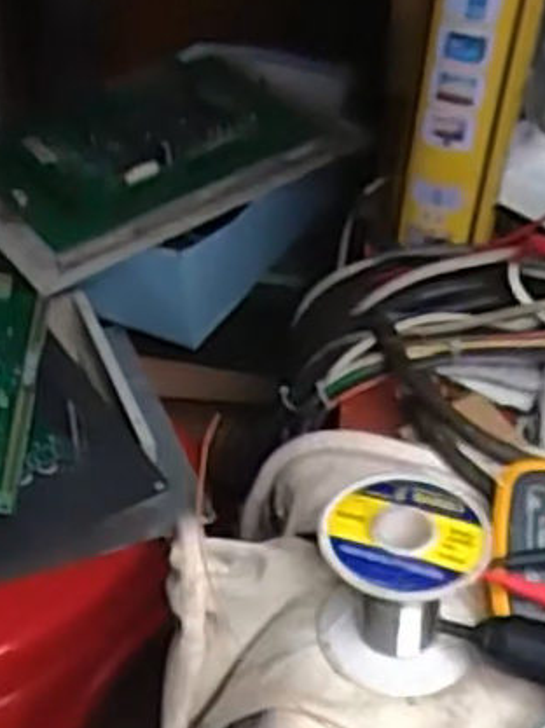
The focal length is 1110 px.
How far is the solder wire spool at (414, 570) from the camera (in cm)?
45.0
